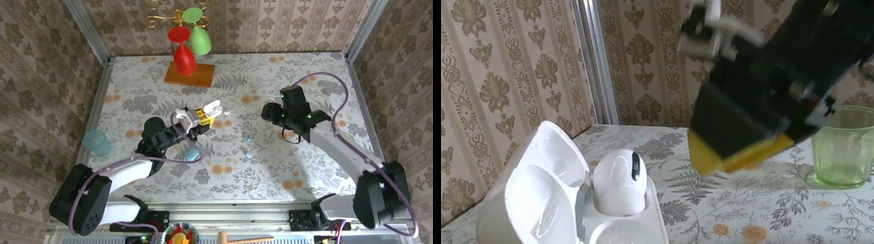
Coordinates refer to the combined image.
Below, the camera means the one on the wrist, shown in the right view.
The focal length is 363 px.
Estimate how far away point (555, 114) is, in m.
0.788
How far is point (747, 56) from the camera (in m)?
0.233
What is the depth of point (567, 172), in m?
0.097
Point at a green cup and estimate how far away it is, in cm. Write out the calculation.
Position in the image: (845, 145)
Opposite edges: (832, 185), (856, 106)
Apparent size = sqrt((856 - 832)^2 + (185 - 106)^2) = 83 px
Actual size ≈ 11.0 cm
Distance from the camera = focal length * actual size / apparent size = 363 * 11.0 / 83 = 48.1 cm
